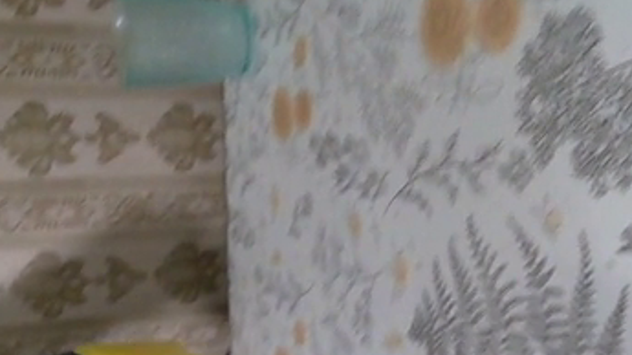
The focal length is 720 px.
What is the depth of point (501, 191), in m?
0.311
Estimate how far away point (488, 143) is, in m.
0.316
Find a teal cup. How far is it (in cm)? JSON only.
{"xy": [182, 39], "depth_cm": 53.5}
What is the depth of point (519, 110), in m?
0.294
